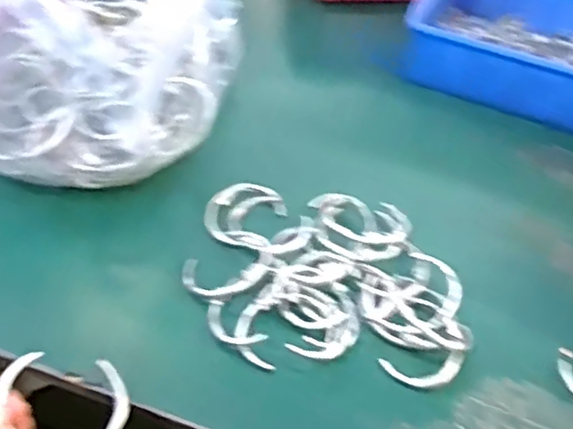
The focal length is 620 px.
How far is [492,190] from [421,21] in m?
0.183

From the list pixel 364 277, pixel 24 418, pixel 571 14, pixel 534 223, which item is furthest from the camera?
pixel 571 14

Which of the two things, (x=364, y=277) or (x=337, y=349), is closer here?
(x=337, y=349)

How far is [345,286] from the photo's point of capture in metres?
0.465

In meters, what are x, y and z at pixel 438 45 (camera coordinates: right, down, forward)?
(0.156, -0.175, 0.636)

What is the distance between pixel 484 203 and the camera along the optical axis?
563 millimetres

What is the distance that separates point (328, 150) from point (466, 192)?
13.3 cm

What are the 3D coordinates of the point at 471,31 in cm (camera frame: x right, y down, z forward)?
(21.8, -21.6, 72.7)

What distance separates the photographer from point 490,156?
1.946 feet

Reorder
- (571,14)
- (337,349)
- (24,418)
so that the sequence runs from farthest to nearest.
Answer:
(571,14) → (337,349) → (24,418)

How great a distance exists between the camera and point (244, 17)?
0.702 metres

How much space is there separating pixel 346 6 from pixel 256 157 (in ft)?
0.983

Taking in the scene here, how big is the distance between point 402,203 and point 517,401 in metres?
0.199

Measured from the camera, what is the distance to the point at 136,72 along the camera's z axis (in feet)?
1.646

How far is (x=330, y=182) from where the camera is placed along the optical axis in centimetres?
57.0

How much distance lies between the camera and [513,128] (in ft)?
2.020

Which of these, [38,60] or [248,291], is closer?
[248,291]

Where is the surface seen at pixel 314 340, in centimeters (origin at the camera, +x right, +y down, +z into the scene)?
(1.9, 8.5, 42.7)

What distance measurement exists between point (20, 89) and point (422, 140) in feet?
1.217

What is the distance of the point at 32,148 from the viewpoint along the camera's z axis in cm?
47.8

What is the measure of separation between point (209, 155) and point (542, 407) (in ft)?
1.069

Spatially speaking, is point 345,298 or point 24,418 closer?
point 24,418

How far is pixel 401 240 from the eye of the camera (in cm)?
49.4
